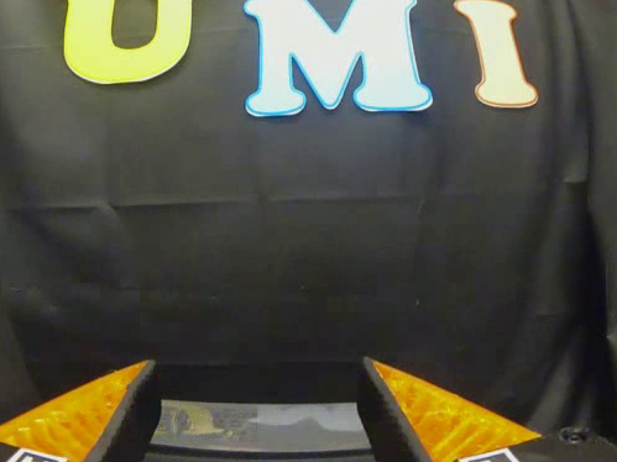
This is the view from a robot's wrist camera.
In three-dimensional space, how far apart are the black cloth wall located at (259, 245) and pixel (371, 66)?
a. 44.8 centimeters b. 90.1 centimeters c. 22.3 centimeters
=> a
Measure pixel (532, 111) to pixel (226, 46), straight line.
a. 65.5 centimeters b. 123.4 centimeters
=> a
Estimate the distance between the camera and pixel (134, 256).
a. 150.8 centimeters b. 304.1 centimeters c. 74.8 centimeters
=> c
Between pixel (581, 208) and pixel (98, 174), how far is it?
a. 71.2 centimeters b. 102.3 centimeters
=> b
Estimate the true distance between pixel (134, 51) and pixel (134, 256).
a. 92.3 centimeters b. 47.6 centimeters
=> b
